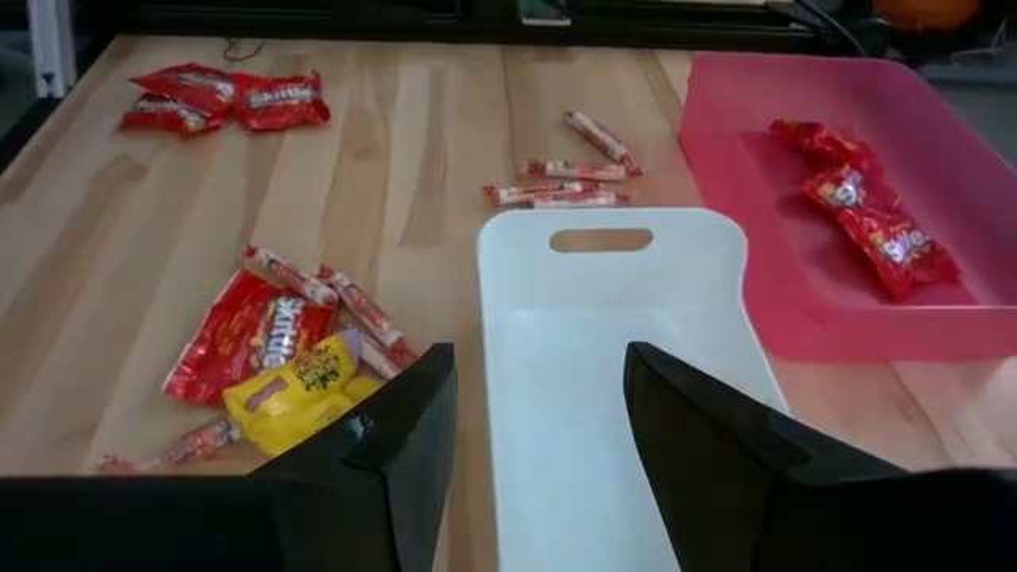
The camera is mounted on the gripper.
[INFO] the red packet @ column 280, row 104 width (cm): 7.2
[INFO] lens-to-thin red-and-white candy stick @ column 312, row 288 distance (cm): 30.7
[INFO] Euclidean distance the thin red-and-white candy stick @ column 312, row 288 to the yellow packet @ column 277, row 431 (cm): 9.2
